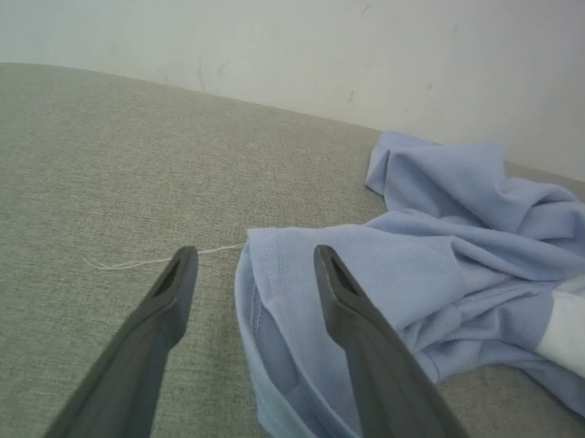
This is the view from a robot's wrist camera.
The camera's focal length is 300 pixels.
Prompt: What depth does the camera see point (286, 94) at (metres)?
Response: About 0.534 metres from the camera.

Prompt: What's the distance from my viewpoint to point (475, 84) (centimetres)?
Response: 53.7 centimetres or so.

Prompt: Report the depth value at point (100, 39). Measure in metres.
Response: Roughly 0.449 metres from the viewpoint.

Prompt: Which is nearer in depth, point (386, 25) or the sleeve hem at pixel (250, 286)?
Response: The sleeve hem at pixel (250, 286) is nearer.

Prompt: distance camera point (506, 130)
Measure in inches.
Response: Estimated at 23.8 inches.

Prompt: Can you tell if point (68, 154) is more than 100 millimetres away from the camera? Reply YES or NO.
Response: YES

